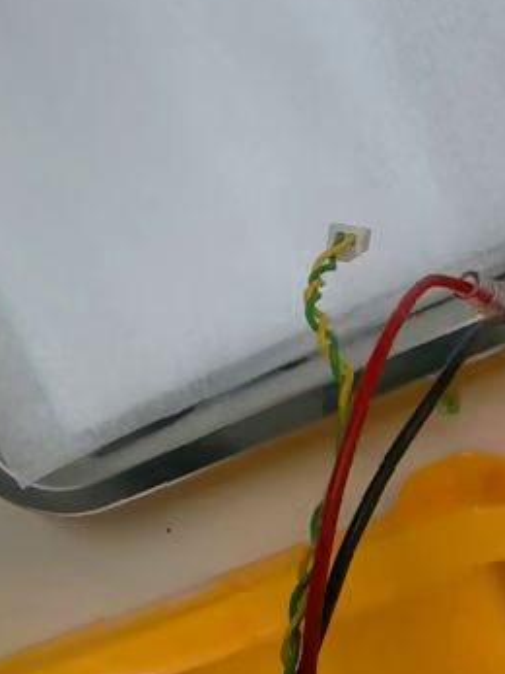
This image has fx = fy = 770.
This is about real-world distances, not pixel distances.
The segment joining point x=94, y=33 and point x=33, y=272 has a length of 7 centimeters.
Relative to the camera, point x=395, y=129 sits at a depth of 23 centimeters.
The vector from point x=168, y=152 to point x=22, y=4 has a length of 6 centimeters.
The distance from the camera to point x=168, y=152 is 25 centimeters.
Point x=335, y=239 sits 24 centimeters from the camera.
